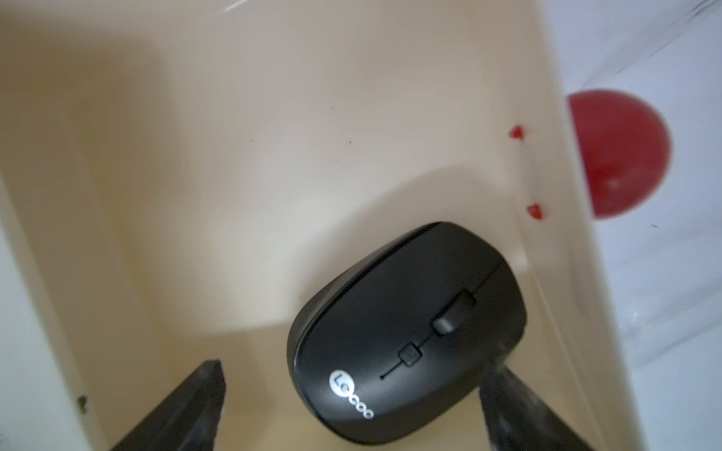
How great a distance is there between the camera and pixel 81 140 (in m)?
0.13

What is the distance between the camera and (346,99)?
12.7 centimetres

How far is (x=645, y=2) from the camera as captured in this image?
7.82 inches

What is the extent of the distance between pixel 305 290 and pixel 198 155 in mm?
75

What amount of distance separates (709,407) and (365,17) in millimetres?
354

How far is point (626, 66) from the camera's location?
0.21 meters

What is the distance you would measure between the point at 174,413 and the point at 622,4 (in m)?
0.31

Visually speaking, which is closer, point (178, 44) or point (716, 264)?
point (178, 44)

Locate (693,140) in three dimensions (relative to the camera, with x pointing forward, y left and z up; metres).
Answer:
(0.212, -0.220, 0.053)

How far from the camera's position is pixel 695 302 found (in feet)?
0.78

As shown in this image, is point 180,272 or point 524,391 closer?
point 524,391

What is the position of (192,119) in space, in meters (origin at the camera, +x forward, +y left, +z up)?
(0.132, 0.074, 0.044)

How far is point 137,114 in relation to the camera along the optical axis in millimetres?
131

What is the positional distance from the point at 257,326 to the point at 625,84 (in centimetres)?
27.4

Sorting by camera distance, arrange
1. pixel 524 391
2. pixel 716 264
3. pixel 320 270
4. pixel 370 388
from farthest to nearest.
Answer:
pixel 716 264, pixel 320 270, pixel 370 388, pixel 524 391

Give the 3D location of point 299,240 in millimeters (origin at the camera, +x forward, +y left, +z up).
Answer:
(143, 29, -6)

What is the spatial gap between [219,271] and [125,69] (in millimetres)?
91

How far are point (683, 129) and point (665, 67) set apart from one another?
1.59 inches

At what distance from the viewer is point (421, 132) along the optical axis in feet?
0.42

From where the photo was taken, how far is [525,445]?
0.08 m

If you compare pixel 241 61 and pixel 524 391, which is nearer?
pixel 524 391

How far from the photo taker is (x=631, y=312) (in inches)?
9.84

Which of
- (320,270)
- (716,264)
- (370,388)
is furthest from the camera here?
(716,264)
